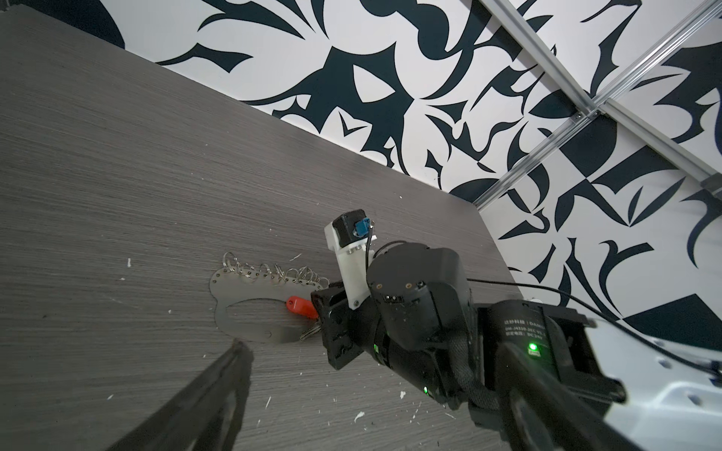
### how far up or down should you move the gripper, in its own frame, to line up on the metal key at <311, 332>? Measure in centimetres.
19.4 cm down

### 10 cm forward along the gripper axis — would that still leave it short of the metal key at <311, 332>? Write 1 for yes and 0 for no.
1

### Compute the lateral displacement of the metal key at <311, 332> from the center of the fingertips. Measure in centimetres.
7.6 cm left

